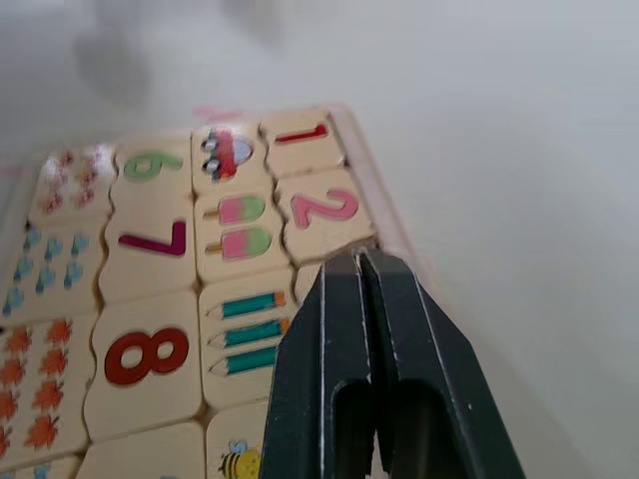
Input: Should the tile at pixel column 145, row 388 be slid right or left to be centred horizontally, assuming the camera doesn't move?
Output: Right
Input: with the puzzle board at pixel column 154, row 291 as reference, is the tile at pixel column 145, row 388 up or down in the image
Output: Down
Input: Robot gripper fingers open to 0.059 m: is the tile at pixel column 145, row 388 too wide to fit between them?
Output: No
